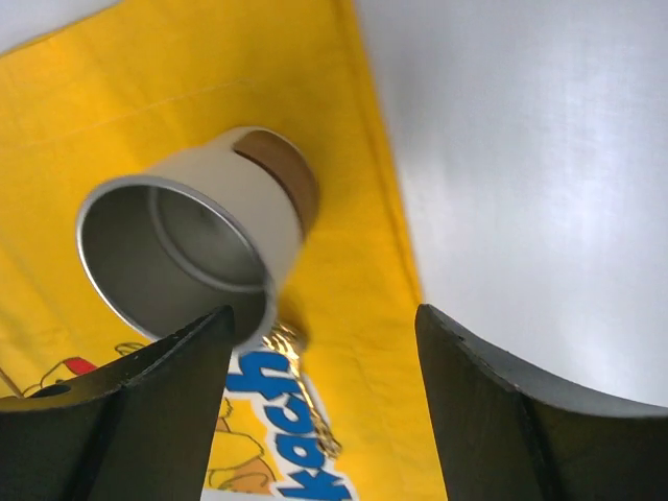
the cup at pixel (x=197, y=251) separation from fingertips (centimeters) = 7
